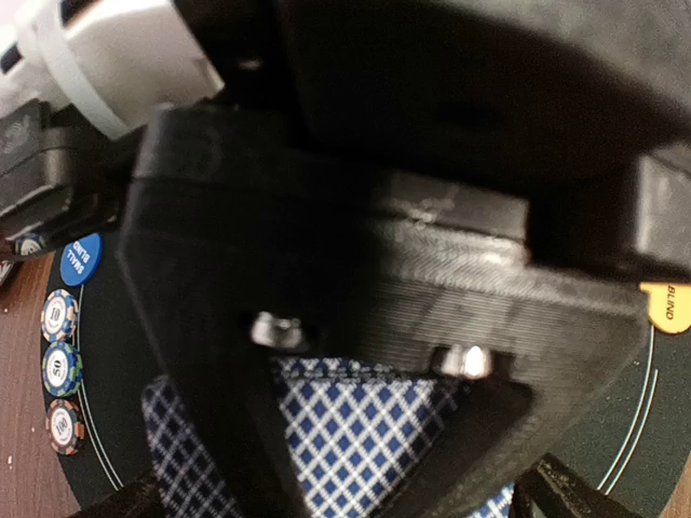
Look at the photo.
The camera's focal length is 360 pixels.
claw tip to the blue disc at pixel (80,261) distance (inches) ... 10.0
